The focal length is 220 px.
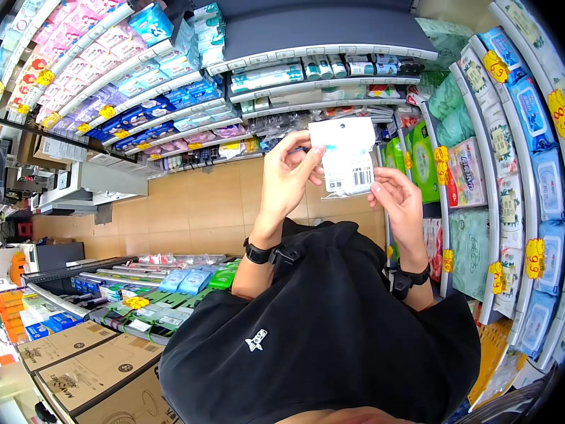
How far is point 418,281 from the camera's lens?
33.9 cm

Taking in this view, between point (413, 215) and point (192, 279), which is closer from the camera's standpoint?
point (413, 215)

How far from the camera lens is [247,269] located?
1.284 ft

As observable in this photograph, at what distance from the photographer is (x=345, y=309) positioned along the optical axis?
0.305 m

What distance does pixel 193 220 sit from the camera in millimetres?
1749

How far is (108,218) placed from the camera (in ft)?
6.069

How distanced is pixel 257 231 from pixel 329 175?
141mm

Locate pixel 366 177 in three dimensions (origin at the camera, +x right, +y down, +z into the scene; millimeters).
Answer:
(129, -52, 313)

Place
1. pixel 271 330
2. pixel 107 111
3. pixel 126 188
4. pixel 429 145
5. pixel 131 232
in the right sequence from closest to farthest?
1. pixel 271 330
2. pixel 107 111
3. pixel 429 145
4. pixel 126 188
5. pixel 131 232

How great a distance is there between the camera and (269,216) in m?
0.321

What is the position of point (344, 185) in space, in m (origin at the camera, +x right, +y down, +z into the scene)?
(0.096, -0.040, 0.324)

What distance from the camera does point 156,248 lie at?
66.64 inches

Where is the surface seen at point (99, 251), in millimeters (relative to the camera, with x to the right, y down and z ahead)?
(-2155, 486, 1883)

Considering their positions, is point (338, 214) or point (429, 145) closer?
point (429, 145)

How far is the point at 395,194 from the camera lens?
1.088 ft

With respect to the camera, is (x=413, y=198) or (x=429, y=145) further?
(x=429, y=145)

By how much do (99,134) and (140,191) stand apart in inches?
38.03

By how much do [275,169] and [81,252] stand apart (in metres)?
2.912

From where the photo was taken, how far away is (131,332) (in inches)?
15.06

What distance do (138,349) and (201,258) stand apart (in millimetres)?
1251

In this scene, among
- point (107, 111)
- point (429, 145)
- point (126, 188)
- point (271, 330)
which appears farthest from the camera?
point (126, 188)

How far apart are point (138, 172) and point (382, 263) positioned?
1.904m

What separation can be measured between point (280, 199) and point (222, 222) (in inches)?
57.18
